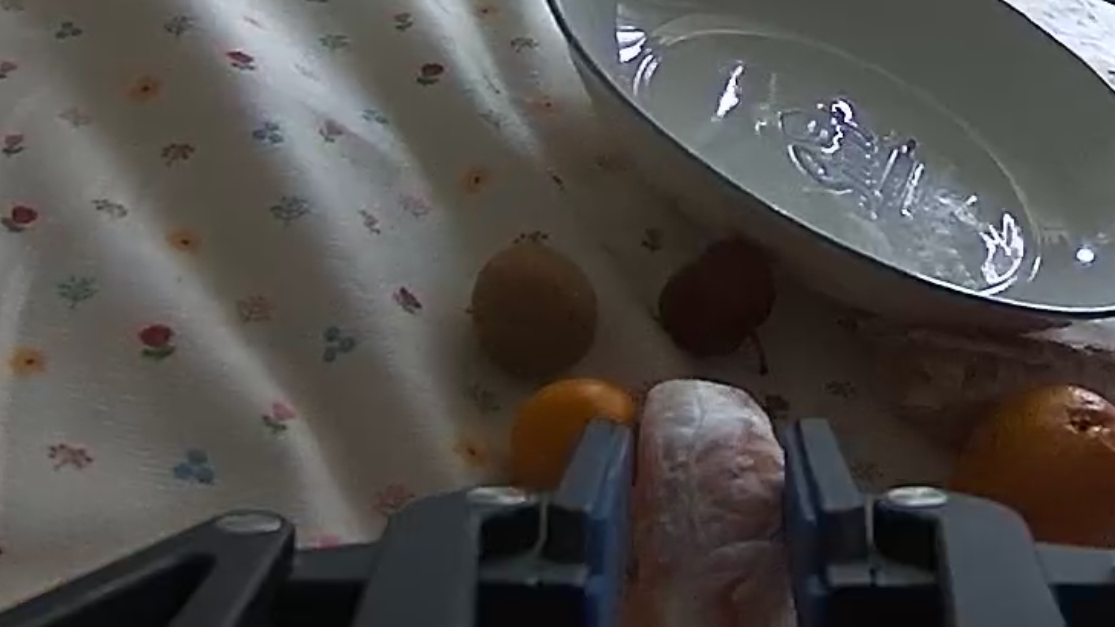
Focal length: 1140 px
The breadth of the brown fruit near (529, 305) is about 3 cm.
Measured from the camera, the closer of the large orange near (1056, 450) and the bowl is the large orange.
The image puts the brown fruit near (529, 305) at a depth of 22 cm.
